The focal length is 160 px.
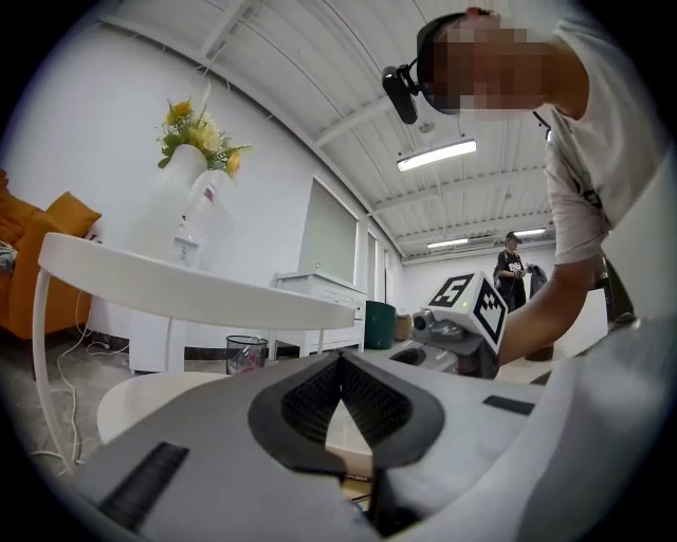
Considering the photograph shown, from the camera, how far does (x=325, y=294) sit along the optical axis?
1387 mm

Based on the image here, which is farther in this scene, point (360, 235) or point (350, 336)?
point (360, 235)

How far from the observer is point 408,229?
4398 millimetres

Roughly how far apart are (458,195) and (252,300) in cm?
422.3

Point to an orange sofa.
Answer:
[26,248]

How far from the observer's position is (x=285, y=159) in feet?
5.81

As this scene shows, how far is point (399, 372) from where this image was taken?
0.235 ft

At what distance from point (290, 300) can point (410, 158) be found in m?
2.71

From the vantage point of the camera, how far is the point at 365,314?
85.83 inches

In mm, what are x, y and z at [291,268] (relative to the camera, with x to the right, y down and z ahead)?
(-535, -35, 1737)

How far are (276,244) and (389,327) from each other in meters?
1.91

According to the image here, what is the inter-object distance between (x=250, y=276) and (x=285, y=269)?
1.331 feet

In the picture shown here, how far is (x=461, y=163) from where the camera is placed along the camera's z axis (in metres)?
2.12

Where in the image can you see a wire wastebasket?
(246,353)

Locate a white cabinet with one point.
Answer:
(312, 284)

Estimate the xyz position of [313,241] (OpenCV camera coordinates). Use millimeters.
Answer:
(-361, -414, 2195)

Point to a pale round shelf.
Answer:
(144,408)

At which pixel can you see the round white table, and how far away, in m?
(201, 293), 0.071 m

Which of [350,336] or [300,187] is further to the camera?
[300,187]

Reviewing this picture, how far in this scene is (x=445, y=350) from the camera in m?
0.13

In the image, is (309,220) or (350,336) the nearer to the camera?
(350,336)

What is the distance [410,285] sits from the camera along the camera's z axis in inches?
212.42
